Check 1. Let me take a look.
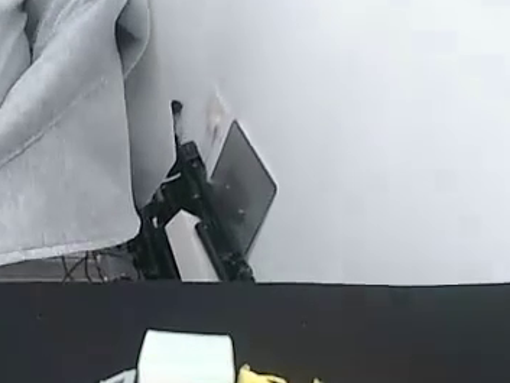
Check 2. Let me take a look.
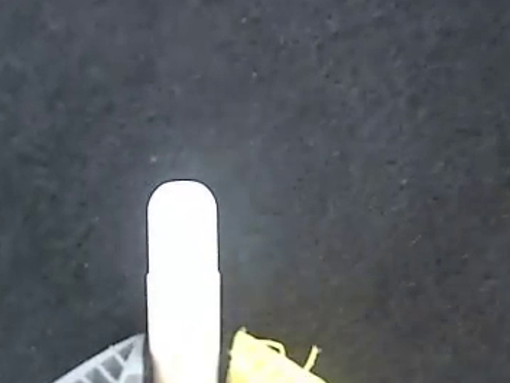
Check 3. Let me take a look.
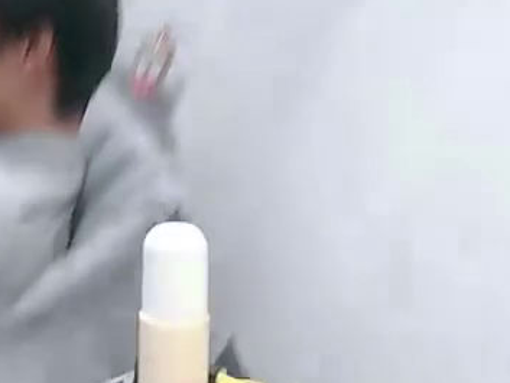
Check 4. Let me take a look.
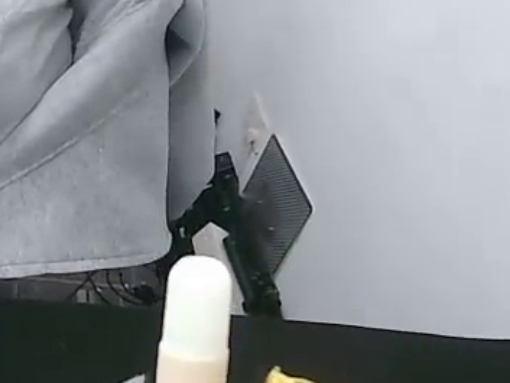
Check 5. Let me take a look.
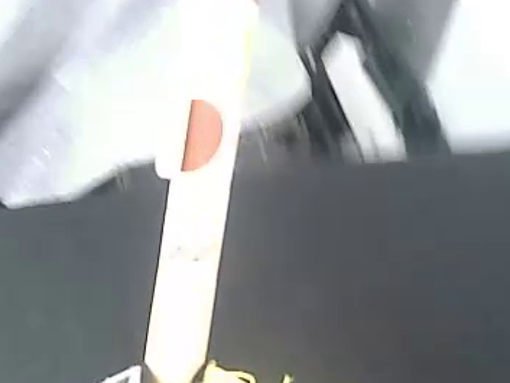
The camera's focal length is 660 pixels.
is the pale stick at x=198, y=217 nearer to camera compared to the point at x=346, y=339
Yes
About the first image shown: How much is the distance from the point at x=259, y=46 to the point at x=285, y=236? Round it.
About 0.4 metres.
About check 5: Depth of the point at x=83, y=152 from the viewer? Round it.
Maybe 0.5 metres.
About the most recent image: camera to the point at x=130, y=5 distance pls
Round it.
Somewhere near 0.5 metres.
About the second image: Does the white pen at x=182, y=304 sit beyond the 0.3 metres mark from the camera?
No
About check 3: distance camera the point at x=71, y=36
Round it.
That's 0.7 metres.
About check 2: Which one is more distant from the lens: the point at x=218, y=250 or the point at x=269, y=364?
Looks like the point at x=218, y=250.
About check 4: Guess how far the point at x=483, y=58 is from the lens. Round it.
The depth is 0.9 metres.
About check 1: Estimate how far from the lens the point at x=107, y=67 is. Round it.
Its depth is about 0.6 metres.
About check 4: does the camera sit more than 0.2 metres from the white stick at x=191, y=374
No
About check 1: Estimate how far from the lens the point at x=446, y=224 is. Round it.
Close to 0.9 metres.
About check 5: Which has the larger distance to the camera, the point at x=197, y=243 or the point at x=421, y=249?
the point at x=421, y=249
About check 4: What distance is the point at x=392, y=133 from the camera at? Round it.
Its depth is about 1.0 metres.
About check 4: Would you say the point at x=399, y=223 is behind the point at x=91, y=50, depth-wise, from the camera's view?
Yes
